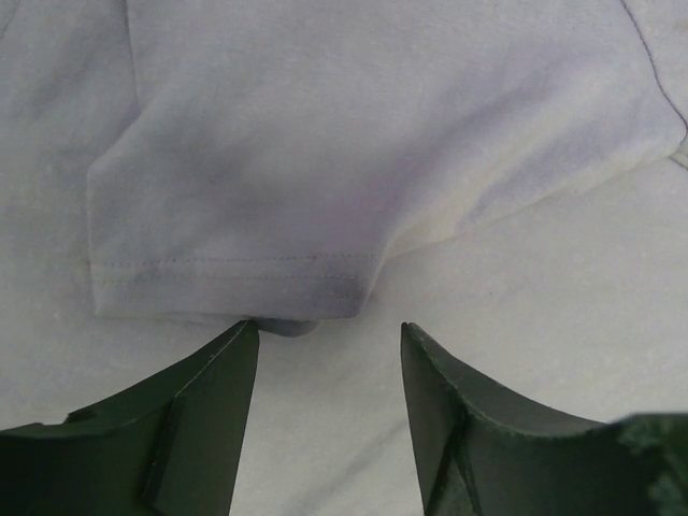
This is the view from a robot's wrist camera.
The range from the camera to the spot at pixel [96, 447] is 5.3 cm.
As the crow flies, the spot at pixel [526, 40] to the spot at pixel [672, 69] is 6.5 cm.
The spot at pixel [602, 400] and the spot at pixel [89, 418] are 23.2 cm apart.
